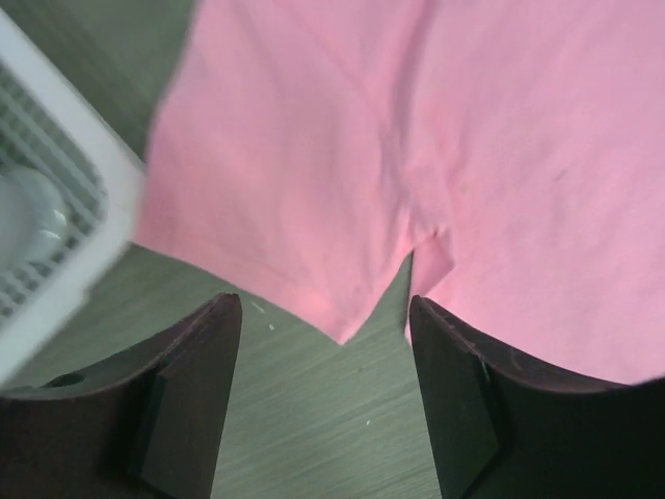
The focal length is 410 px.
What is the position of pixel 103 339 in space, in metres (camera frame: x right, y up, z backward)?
(-0.174, -0.066, -0.306)

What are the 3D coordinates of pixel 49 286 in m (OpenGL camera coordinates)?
(-0.131, -0.016, -0.186)

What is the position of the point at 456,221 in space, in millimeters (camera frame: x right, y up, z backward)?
(80, 19, -267)

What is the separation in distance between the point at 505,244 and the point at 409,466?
0.182 metres

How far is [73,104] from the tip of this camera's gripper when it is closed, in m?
0.134

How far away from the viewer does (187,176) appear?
27.0cm

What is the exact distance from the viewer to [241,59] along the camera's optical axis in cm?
25.4

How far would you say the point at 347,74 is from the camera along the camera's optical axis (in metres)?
0.251

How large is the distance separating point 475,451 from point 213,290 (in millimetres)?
237

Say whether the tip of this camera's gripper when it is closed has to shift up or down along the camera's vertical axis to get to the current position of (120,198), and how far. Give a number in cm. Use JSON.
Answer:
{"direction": "up", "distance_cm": 4.1}

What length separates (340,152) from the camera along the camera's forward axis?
26.2 centimetres

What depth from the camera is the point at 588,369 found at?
281 millimetres

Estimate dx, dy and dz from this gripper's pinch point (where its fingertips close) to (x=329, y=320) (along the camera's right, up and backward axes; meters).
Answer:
(0.001, -0.030, -0.135)

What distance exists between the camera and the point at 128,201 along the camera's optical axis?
0.176 m

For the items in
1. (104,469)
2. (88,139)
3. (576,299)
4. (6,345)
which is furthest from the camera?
(576,299)

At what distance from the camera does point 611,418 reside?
4.7 centimetres

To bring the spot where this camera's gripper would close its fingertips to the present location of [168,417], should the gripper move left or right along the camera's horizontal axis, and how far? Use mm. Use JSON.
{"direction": "left", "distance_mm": 30}

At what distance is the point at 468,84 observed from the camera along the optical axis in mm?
248

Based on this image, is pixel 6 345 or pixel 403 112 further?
pixel 403 112

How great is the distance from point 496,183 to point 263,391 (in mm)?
220

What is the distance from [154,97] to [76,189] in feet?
0.273

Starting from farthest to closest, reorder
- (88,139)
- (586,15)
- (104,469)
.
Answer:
(586,15) → (88,139) → (104,469)

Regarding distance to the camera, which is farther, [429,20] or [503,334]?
[503,334]

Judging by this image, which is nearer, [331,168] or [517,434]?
[517,434]

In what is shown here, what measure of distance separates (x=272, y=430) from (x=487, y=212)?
0.224 m

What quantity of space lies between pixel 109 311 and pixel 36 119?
0.452 feet

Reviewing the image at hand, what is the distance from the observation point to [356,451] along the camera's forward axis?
0.310 metres
